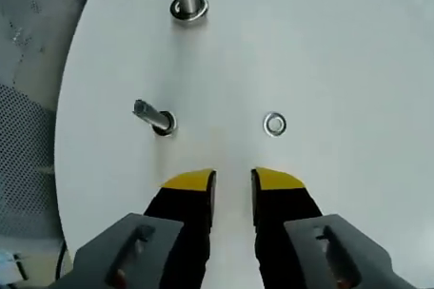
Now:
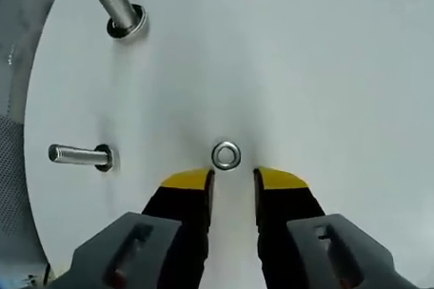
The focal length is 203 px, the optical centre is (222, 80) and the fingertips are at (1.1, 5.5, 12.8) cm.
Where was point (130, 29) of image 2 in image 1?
[193, 15]
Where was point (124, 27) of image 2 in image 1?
[188, 11]
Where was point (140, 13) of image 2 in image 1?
[202, 2]
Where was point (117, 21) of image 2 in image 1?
[184, 6]
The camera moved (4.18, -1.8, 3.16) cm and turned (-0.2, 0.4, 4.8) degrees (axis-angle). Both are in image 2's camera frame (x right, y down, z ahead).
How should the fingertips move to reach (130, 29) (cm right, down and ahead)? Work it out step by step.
Match in image 1: (193, 15)
Lens distortion: too large to triangulate
Estimated depth ≈ 14.9 cm
Right of the camera ≈ -7.5 cm
Down from the camera ≈ -4.1 cm
From the fingertips = (right, down, depth) - fingertips = (-7.5, -4.1, 14.9) - (1.1, 5.5, 12.8) = (-8.6, -9.6, 2.1) cm
Between the fingers? no
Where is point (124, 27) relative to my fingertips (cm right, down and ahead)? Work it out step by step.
Match in image 1: (188, 11)
Lens distortion: too large to triangulate
Estimated depth ≈ 14.9 cm
Right of the camera ≈ -8.2 cm
Down from the camera ≈ -4.4 cm
From the fingertips = (right, down, depth) - fingertips = (-8.2, -4.4, 14.9) - (1.1, 5.5, 12.8) = (-9.3, -9.9, 2.1) cm
Between the fingers? no
